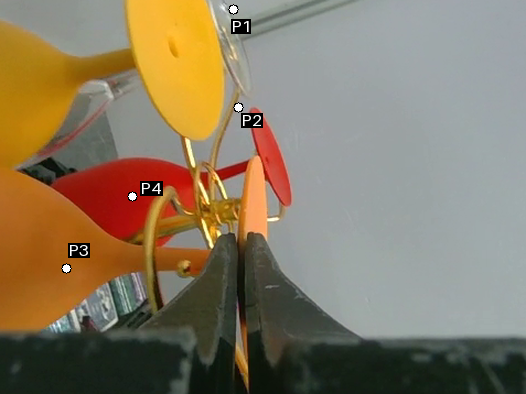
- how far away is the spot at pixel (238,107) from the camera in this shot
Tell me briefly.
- 34.7 inches, roughly.
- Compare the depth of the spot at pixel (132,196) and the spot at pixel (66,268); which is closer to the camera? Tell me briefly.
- Should be the spot at pixel (66,268).
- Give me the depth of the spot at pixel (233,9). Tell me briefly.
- It's about 31.5 inches away.
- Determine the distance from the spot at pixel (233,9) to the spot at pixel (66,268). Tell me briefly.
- Roughly 29.2 inches.
